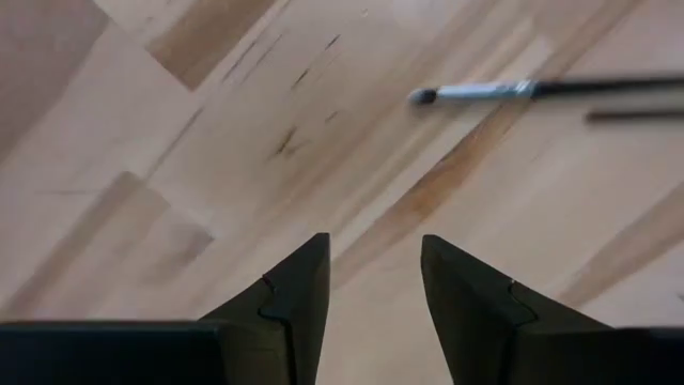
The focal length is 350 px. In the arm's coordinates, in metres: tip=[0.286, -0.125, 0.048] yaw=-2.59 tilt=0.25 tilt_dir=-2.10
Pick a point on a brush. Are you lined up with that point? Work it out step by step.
Brush: at (526, 89)
Spot straight below the gripper: (346, 218)
Offset right in the picture ~ 0.073 m
Offset up in the picture ~ 0.054 m
Picture right, in the arm's axes = (cos(yaw), sin(yaw)) = (cos(-2.59), sin(-2.59)) = (-0.852, -0.524)
Picture up, in the arm's axes = (-sin(yaw), cos(yaw)) = (0.524, -0.852)
Move = offset right * picture right + offset up * picture up = 0.073 * (-0.852, -0.524) + 0.054 * (0.524, -0.852) = (-0.034, -0.084) m
Target = tip + move = (0.286, -0.125) + (-0.034, -0.084) = (0.252, -0.209) m
Length of the move = sqrt((-0.034)**2 + (-0.084)**2) = 0.091 m
Lined up (within 0.02 m)? 0.091 >= 0.02, so no
